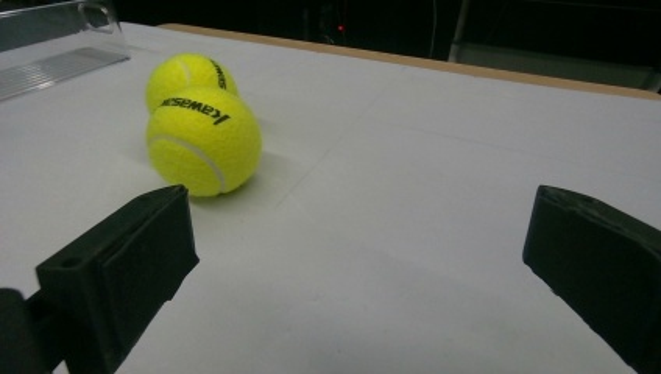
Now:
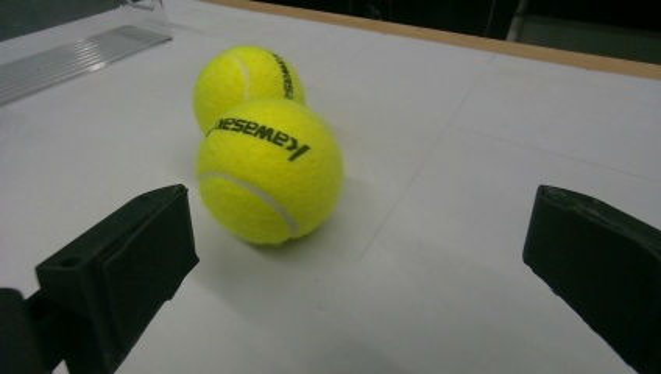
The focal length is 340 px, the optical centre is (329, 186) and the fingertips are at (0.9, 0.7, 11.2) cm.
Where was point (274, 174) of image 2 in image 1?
[203, 134]
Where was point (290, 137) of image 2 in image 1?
[215, 109]
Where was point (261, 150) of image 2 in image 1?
[192, 117]
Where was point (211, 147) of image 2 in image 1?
[156, 118]
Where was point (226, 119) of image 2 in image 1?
[168, 99]
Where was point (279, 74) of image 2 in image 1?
[215, 74]
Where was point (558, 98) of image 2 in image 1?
[449, 96]
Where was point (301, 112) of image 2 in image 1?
[225, 94]
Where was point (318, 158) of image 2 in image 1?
[237, 124]
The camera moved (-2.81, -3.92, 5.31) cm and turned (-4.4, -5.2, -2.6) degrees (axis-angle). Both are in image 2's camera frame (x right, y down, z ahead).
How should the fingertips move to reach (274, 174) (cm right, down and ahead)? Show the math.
In image 1: (203, 134)
Lens distortion: small
Corrected for the turn = (203, 134) rotated by (4.4, 5.2, 2.6) degrees = (238, 104)
Disparity in y = 104 - 174 = -70 px
Pixels from centre = 104 - 186 = -82 px
Depth = (focal length · move down - pixels from centre · move ahead) / disparity = (340 · (-3.92) - (-82) · 5.31) / (-70) = (-1332.8 - (-435.42)) / (-70) = -897.38 / (-70) = 12.8 cm
Right of the camera = (x - centre x) · depth / focal length = (274 - 329) · 12.8 / 340 = -2.1 cm
Down from the camera = (y - centre y) · depth / focal length = (174 - 186) · 12.8 / 340 = -0.5 cm
Offset = (right, down, depth) - fingertips = (-2.1, -0.5, 12.8) - (0.9, 0.7, 11.2) = (-3.0, -1.2, 1.6) cm
Is that point where the fingertips would close? no
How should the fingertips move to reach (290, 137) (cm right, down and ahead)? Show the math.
In image 1: (215, 109)
Lens distortion: small
Corrected for the turn = (215, 109) rotated by (4.4, 5.2, 2.6) degrees = (251, 79)
Disparity in y = 79 - 137 = -58 px
Pixels from centre = 79 - 186 = -107 px
Depth = (focal length · move down - pixels from centre · move ahead) / disparity = (340 · (-3.92) - (-107) · 5.31) / (-58) = (-1332.8 - (-568.17)) / (-58) = -764.63 / (-58) = 13.2 cm
Right of the camera = (x - centre x) · depth / focal length = (290 - 329) · 13.2 / 340 = -1.5 cm
Down from the camera = (y - centre y) · depth / focal length = (137 - 186) · 13.2 / 340 = -1.9 cm
Offset = (right, down, depth) - fingertips = (-1.5, -1.9, 13.2) - (0.9, 0.7, 11.2) = (-2.4, -2.6, 2.0) cm
Is that point where the fingertips would close? no
